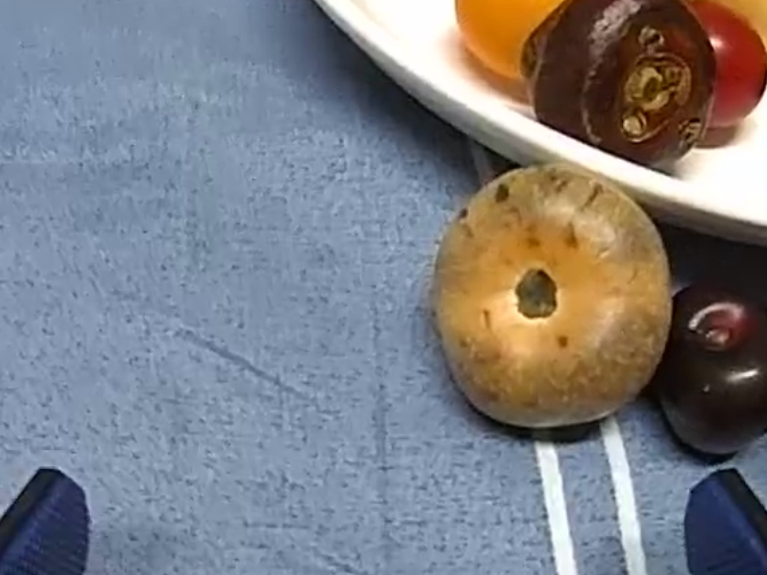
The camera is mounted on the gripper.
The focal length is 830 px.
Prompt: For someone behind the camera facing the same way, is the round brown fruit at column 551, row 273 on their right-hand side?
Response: Yes

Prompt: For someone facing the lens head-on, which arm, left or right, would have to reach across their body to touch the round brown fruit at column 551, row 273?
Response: Right

